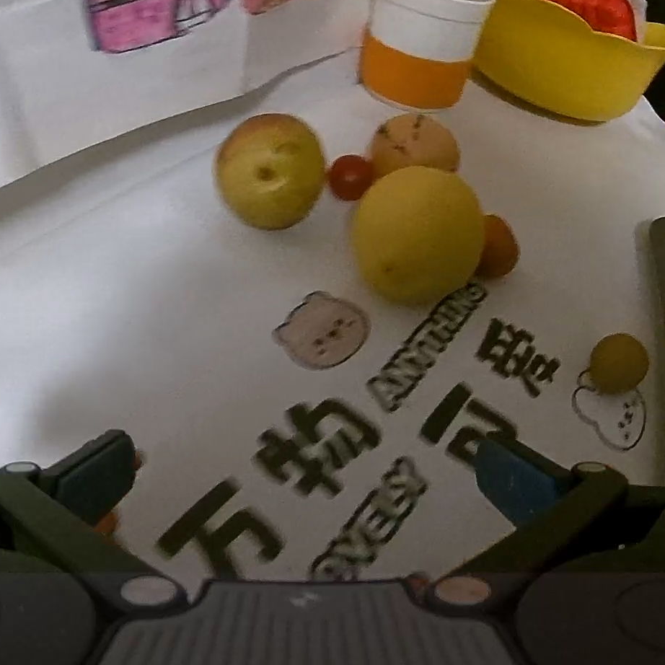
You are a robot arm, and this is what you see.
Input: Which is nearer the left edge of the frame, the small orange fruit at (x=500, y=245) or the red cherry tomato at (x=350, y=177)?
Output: The red cherry tomato
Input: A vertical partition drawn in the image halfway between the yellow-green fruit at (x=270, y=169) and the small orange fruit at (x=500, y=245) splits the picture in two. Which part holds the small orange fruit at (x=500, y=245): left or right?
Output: Right
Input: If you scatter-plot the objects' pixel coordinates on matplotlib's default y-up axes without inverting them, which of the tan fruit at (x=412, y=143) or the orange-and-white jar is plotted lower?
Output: The orange-and-white jar
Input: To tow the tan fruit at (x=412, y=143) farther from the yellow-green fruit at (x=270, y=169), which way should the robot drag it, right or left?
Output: Right
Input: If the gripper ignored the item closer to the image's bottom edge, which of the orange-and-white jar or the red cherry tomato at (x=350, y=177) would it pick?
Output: The orange-and-white jar
